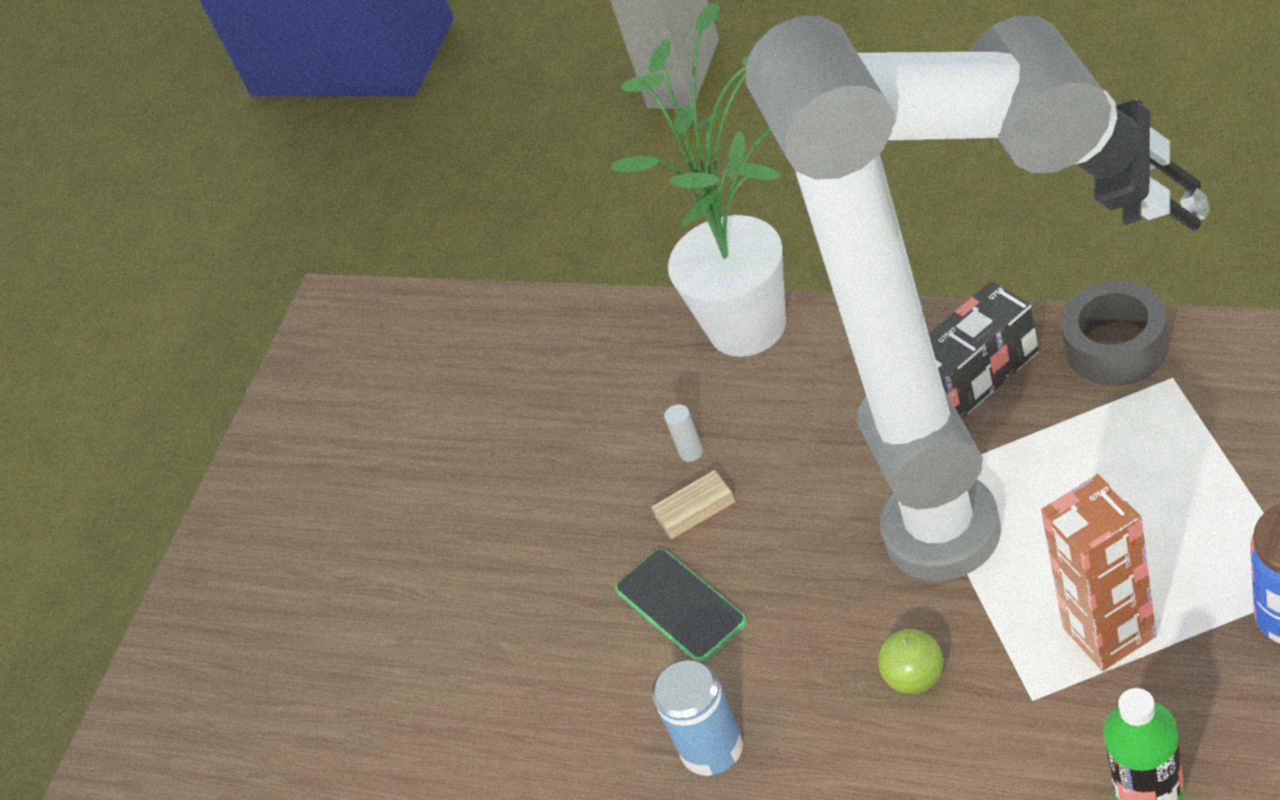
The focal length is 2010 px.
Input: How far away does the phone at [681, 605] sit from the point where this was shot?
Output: ~2.17 m
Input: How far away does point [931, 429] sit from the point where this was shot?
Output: ~1.97 m
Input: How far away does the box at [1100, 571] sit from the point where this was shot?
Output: ~1.88 m
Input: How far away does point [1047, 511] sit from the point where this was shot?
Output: ~1.88 m
